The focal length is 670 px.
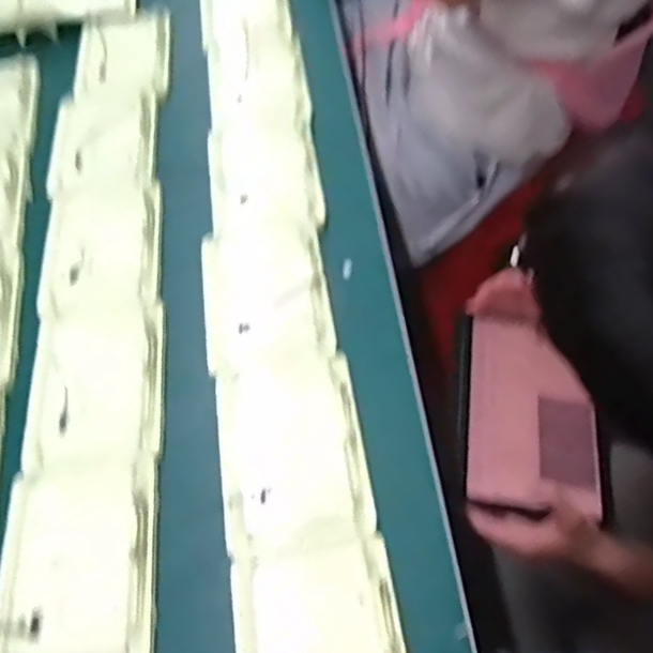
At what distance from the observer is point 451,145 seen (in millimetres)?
881

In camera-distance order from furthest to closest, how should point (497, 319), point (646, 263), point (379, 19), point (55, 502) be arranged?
point (379, 19) > point (497, 319) > point (55, 502) > point (646, 263)

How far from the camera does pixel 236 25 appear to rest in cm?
72.2

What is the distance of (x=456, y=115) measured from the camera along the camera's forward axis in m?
0.851

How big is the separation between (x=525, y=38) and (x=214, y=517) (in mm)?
612

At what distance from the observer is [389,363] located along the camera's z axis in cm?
50.4

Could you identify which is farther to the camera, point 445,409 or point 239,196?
point 445,409

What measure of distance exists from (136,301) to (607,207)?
354mm

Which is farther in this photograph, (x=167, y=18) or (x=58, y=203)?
(x=167, y=18)

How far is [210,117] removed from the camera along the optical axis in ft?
2.165

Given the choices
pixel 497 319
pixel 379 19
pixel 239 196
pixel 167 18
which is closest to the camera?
pixel 239 196

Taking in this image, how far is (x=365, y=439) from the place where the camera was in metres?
0.468

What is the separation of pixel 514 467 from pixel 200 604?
1.353 feet

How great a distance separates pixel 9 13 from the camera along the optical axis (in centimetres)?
74.4

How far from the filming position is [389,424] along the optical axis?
47.7 centimetres

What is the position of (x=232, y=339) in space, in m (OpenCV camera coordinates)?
(-0.072, 0.010, 0.518)

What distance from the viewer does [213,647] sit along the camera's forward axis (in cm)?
42.0

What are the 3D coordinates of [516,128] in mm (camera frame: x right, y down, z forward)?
(238, -247, 841)

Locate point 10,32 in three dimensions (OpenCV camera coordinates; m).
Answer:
(-0.352, -0.327, 0.748)

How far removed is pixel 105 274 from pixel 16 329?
81mm

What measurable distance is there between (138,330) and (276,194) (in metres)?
0.170

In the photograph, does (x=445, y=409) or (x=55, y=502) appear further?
(x=445, y=409)

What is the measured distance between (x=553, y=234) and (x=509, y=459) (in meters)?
0.374
